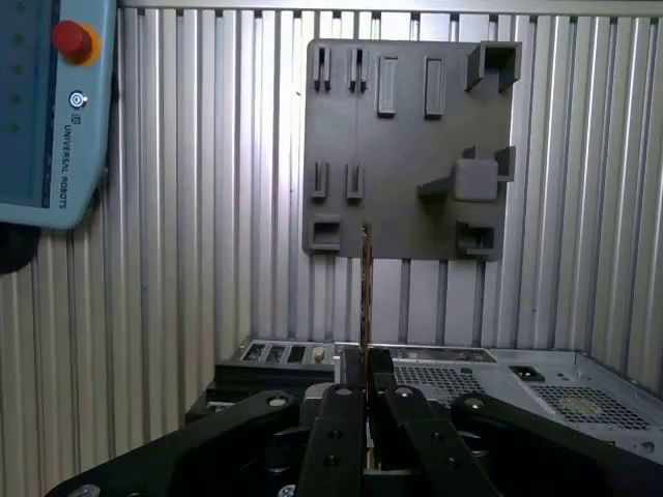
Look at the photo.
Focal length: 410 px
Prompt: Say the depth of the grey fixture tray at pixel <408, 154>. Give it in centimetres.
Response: 41.2

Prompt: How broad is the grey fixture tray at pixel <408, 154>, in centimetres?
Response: 19.8

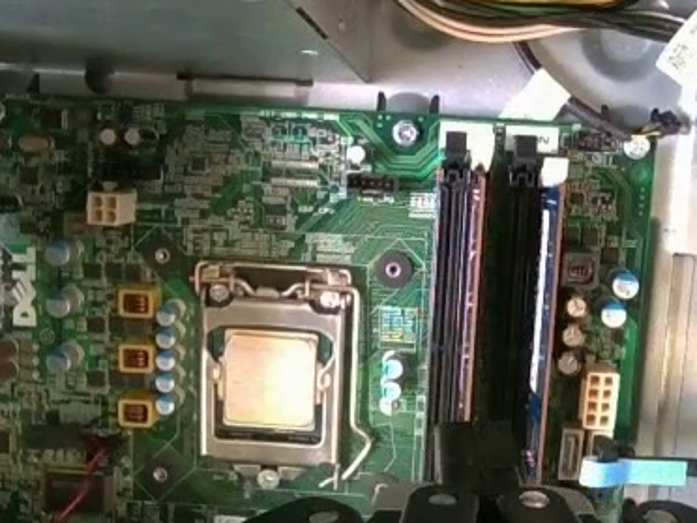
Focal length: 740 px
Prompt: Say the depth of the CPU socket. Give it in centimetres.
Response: 23.6

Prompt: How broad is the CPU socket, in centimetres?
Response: 4.9

